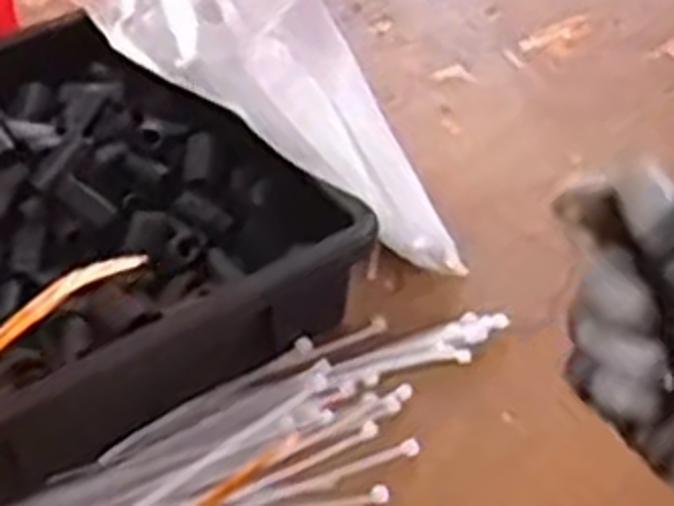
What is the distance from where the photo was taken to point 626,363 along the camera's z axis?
398 mm

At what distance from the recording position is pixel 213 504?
532mm

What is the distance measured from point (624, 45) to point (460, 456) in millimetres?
359

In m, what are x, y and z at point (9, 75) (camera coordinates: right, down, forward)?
(-0.169, -0.092, 0.678)

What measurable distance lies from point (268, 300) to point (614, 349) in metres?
0.20

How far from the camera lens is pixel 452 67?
78.3cm

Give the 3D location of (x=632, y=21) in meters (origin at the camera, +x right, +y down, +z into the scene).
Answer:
(0.196, -0.153, 0.817)

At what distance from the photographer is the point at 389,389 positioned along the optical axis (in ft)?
1.89

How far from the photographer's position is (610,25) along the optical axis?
0.81m

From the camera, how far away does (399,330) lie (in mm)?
611

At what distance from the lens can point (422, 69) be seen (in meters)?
0.78

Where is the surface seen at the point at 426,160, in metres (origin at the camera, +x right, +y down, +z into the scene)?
(0.051, -0.051, 0.702)

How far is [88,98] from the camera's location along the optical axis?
0.66m

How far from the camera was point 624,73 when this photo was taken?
77.6 centimetres

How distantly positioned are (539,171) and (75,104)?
0.822 ft
